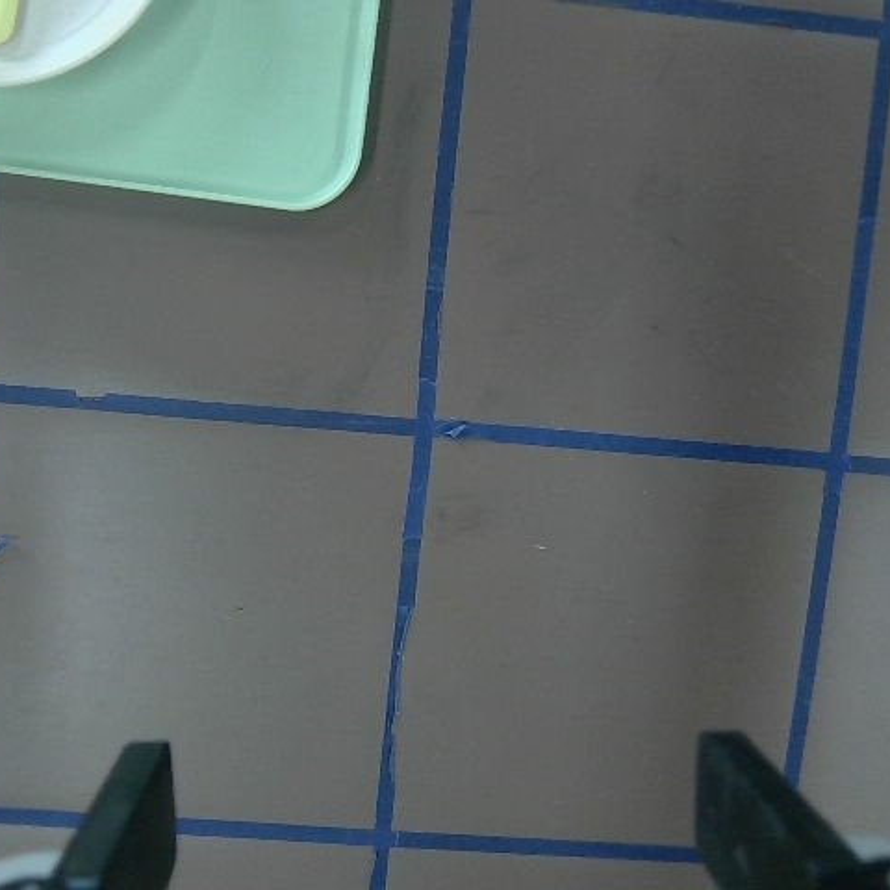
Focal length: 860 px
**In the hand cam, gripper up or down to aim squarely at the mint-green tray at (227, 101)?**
up

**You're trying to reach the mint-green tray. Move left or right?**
left

